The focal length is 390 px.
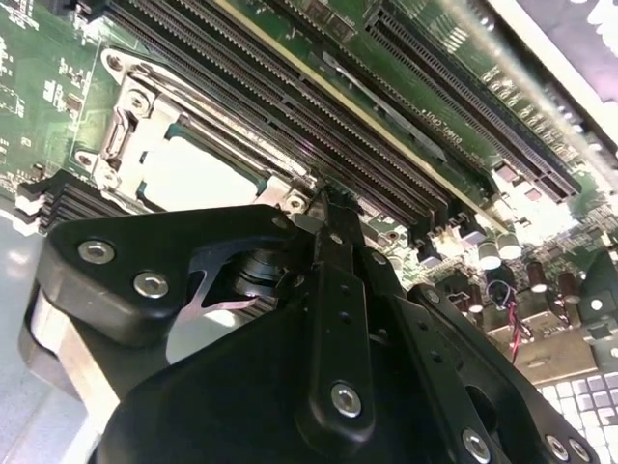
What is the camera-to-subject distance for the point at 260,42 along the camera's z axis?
11.5 centimetres

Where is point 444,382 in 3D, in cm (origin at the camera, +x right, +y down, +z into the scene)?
(2.7, 3.0, 7.5)

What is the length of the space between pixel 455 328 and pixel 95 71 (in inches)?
5.80

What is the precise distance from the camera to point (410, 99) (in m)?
0.123

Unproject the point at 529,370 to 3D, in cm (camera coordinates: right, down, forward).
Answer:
(10.1, 6.3, 17.1)

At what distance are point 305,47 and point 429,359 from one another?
8.5cm

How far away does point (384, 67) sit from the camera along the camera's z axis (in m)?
0.117

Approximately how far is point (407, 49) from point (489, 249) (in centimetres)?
9.3

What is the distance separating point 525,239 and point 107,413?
0.157 metres

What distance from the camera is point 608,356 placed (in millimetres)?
150

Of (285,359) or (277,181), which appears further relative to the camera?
(277,181)

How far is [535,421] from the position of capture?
0.259 feet

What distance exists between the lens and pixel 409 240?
0.499 feet

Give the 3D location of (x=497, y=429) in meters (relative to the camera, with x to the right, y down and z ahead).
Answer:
(0.043, 0.045, 0.085)

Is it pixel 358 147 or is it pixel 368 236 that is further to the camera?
pixel 368 236

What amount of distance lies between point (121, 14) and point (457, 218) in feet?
0.422

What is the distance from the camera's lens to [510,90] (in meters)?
0.115

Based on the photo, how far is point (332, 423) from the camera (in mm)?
58

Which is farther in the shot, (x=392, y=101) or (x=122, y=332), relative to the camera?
(x=392, y=101)

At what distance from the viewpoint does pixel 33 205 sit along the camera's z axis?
0.171 metres

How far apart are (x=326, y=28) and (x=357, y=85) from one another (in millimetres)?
19

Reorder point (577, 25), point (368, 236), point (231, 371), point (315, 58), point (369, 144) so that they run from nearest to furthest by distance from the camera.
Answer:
point (577, 25) < point (231, 371) < point (315, 58) < point (369, 144) < point (368, 236)

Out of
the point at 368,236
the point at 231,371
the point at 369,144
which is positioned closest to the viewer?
the point at 231,371
